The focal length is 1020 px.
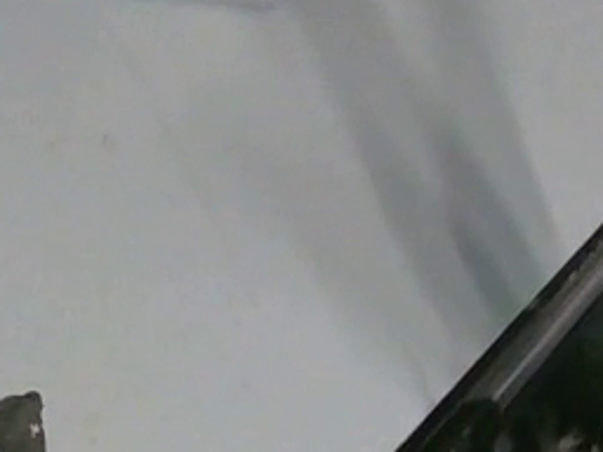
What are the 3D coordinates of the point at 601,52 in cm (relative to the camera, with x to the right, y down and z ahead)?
(21.0, -12.0, 71.0)

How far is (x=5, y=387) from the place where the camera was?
344mm

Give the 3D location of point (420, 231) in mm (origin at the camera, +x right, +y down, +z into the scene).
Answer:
(62, 4, 521)

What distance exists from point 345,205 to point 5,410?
0.356 metres

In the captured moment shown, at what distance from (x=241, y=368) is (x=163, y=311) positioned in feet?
0.141

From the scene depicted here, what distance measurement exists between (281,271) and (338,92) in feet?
0.346

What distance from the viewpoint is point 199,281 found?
1.356ft

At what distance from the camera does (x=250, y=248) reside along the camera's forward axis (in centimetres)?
43.7

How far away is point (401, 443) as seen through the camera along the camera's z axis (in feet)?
1.560

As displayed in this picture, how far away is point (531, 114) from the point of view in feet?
2.042

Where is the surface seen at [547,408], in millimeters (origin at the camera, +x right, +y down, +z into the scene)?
(135, 100, 545)

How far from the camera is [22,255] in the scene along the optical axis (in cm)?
36.1

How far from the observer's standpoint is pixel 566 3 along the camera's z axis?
2.262 feet

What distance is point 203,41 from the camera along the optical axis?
44.8 centimetres

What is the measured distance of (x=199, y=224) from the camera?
16.57 inches

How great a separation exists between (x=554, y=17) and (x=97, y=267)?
0.410 m

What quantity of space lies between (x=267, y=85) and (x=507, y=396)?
0.207 metres
